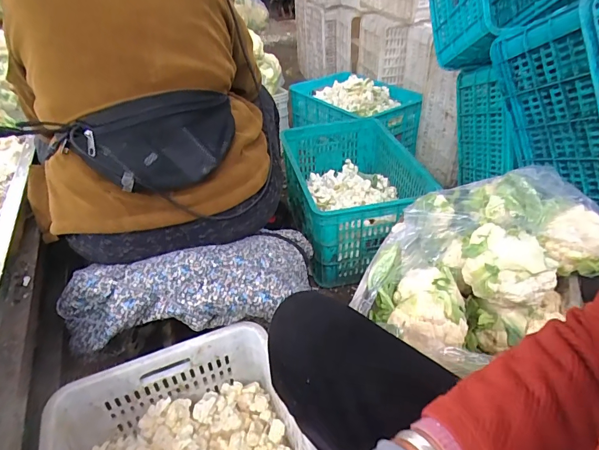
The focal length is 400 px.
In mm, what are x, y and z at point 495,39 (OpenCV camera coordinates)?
(449, -425, 925)

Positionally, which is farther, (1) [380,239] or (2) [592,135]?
(1) [380,239]

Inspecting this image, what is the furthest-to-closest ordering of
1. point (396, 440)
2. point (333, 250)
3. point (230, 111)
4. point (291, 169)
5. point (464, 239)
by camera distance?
point (291, 169), point (333, 250), point (464, 239), point (230, 111), point (396, 440)

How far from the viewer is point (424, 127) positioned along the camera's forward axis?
1584 mm

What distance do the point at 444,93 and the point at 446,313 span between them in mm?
978

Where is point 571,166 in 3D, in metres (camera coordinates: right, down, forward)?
(0.563, -0.120, 0.834)

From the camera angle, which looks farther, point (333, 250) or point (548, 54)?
point (333, 250)

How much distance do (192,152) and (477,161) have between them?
0.884m

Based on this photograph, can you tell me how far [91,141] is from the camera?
2.030 ft

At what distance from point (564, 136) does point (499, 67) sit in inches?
8.77

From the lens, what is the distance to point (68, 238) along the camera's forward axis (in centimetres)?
72.8

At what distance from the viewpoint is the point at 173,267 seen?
0.681 metres

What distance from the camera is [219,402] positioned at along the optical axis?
2.467 ft

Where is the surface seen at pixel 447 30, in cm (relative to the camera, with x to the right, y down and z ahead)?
(39.4, -51.8, 107.5)

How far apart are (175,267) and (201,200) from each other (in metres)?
0.123

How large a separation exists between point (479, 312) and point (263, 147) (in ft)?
1.773

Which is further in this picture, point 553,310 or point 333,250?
point 333,250

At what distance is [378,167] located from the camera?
56.99 inches

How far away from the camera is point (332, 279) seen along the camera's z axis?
1.161m

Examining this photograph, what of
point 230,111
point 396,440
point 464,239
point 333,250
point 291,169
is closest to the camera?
point 396,440

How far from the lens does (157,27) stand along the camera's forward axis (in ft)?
2.118

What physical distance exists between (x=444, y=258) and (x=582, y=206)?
0.857 feet

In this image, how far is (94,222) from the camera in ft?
2.302
